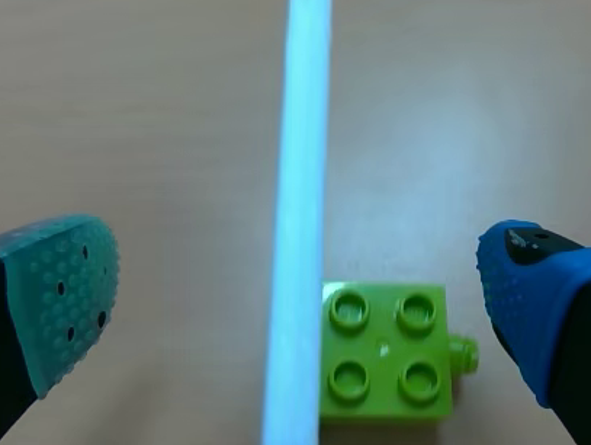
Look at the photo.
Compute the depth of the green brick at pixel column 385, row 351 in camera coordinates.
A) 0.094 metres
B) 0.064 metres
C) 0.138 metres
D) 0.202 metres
C) 0.138 metres
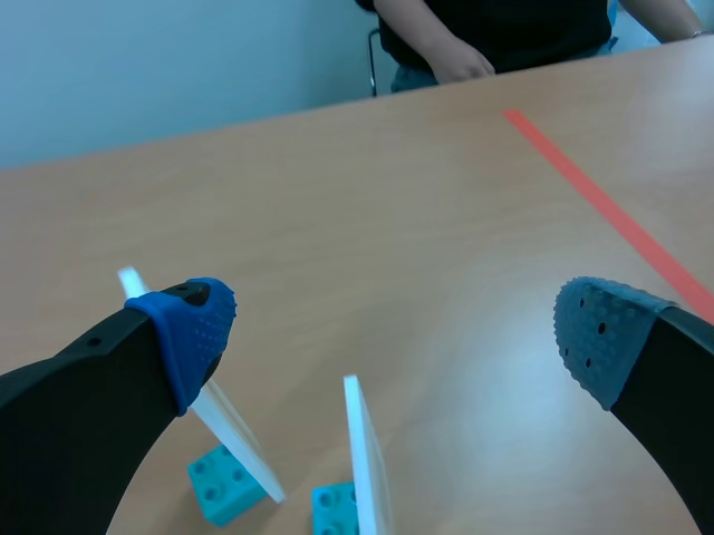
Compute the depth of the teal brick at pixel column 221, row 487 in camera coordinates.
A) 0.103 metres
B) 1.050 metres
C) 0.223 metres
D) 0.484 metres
C) 0.223 metres
